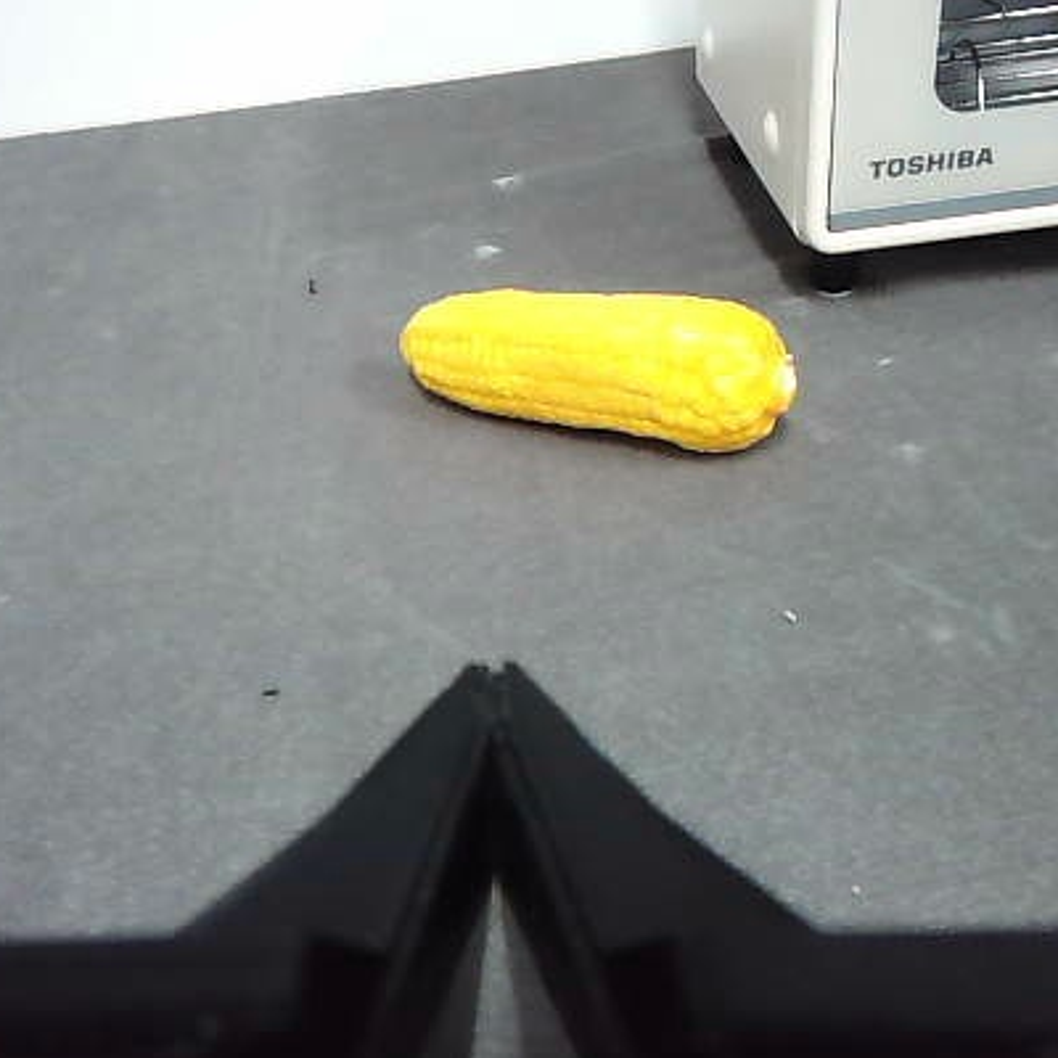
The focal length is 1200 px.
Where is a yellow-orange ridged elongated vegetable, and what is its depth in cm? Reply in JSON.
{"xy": [601, 368], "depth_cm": 36.6}
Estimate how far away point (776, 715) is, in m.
0.282
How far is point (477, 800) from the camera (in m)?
0.106
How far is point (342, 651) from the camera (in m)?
0.319
